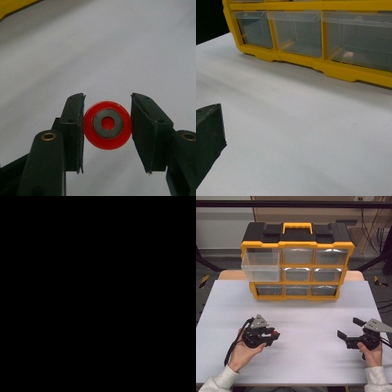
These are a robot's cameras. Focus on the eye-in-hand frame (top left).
**Question:** Quick one: how much further out is the point at column 88, row 169 than the small red disc at column 108, row 141? (in centimeters) Digits only.
**Answer:** 6.8

**Question:** Quick one: depth of the point at column 27, row 82? (in centimeters) Digits only.
**Answer:** 19.6

**Question:** Please determine how far apart the small red disc at column 108, row 141 and the point at column 125, row 82 are. (in centimeters) Digits only.
**Answer:** 13.3

**Question:** Determine the distance from the point at column 113, row 181 to the point at column 88, row 169. (in centimeters) Digits only.
**Answer:** 2.4

**Question:** Camera-to-point at column 125, row 82 range? (in centimeters) Digits only.
**Answer:** 21.3

